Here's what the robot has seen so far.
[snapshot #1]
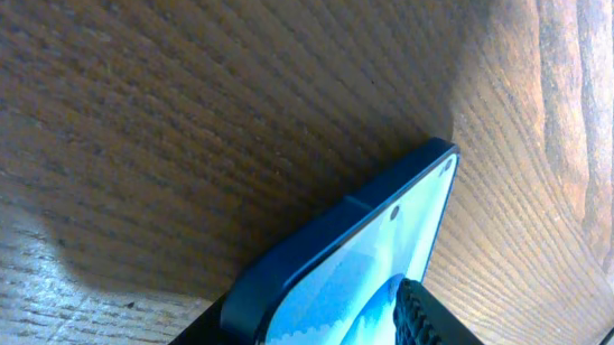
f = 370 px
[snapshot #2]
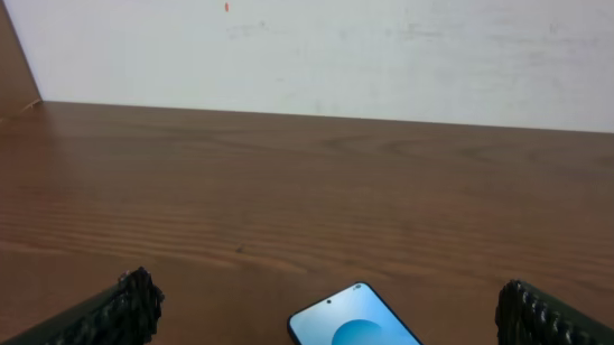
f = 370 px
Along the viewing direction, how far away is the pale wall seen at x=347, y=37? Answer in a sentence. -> The estimated depth of the pale wall seen at x=347, y=37 from the camera is 552 millimeters.
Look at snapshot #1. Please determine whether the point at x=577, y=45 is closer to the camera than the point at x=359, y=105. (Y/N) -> N
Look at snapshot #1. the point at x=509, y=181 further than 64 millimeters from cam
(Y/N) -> Y
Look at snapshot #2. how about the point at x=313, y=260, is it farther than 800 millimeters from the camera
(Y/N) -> N
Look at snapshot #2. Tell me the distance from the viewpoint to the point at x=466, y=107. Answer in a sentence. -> The camera sees the point at x=466, y=107 at a depth of 587 millimeters.
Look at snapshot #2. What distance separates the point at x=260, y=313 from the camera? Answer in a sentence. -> The scene depth at the point at x=260, y=313 is 287 millimeters.
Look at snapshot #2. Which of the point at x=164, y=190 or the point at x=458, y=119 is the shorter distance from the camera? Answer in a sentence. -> From the camera's viewpoint, the closer of the point at x=164, y=190 and the point at x=458, y=119 is the point at x=164, y=190.
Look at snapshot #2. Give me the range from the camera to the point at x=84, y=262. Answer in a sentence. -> The camera sees the point at x=84, y=262 at a depth of 334 millimeters.
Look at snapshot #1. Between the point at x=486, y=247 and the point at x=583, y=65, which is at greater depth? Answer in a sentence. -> Comparing how far the point at x=486, y=247 and the point at x=583, y=65 are from the camera, the farther is the point at x=486, y=247.
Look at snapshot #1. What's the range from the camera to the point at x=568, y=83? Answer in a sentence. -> From where the picture was taken, the point at x=568, y=83 is about 118 millimeters away.
